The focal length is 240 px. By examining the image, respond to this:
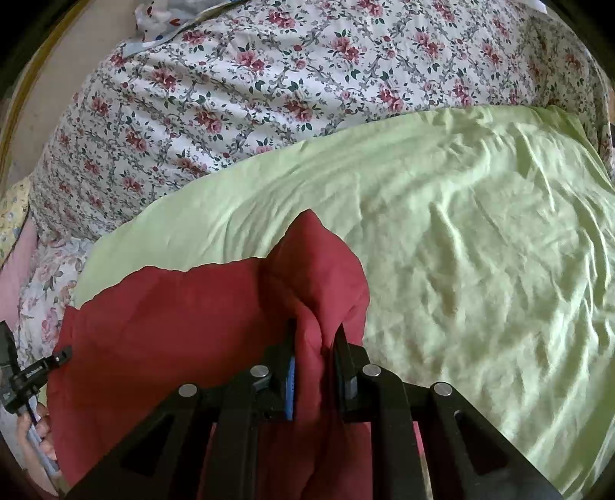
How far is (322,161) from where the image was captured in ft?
1.027

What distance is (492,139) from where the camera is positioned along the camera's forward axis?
0.723 ft

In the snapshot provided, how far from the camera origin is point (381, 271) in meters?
0.201

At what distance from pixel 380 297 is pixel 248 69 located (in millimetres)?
353

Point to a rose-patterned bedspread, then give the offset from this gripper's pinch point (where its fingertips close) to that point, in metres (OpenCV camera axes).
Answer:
(269, 97), offset (-0.065, -0.284, 0.157)

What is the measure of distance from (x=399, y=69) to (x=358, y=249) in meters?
0.315

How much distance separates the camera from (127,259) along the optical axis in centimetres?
34.6

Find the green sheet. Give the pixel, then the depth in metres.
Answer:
(461, 249), 0.179 metres

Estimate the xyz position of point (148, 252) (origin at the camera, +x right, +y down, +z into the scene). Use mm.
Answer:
(-280, -19, 337)

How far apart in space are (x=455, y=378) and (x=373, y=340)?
71 millimetres

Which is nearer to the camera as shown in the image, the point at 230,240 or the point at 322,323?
the point at 322,323

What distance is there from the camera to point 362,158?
28.8cm

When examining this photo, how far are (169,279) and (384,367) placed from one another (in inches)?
6.78

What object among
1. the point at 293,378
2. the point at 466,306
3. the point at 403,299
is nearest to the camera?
the point at 293,378

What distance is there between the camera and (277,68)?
0.857 ft

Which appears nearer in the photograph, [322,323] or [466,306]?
[322,323]

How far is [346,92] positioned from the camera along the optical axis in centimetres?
28.6

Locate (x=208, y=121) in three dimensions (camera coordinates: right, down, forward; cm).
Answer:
(-16.4, -22.5, 30.2)

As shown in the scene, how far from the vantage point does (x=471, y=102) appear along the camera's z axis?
277 mm
